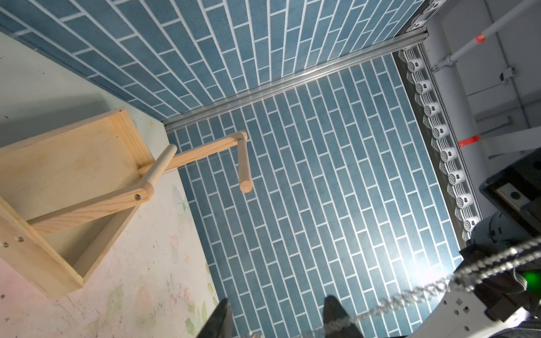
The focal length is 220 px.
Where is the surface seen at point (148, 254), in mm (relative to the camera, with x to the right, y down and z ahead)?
(-242, 159, 436)

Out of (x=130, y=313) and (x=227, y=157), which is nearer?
(x=130, y=313)

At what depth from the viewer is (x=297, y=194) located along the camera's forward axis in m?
0.74

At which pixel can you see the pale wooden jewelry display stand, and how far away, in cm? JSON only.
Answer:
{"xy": [60, 170], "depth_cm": 30.9}

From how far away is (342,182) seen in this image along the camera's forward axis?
731mm

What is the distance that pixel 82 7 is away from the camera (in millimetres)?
335

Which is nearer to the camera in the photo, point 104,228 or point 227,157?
point 104,228

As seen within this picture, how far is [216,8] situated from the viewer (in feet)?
1.33

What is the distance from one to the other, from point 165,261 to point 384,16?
0.80m

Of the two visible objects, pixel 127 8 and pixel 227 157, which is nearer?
pixel 127 8

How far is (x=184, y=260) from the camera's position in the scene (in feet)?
1.83

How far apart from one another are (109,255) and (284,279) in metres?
0.54

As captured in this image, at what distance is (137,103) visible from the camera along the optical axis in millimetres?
599

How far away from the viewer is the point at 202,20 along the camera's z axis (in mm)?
420

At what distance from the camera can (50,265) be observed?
232mm

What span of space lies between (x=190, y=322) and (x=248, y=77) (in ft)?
2.04

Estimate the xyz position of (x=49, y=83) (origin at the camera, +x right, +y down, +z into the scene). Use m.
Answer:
(-0.332, -0.121, 0.345)

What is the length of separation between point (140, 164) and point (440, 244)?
924mm

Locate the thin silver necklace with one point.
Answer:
(478, 264)
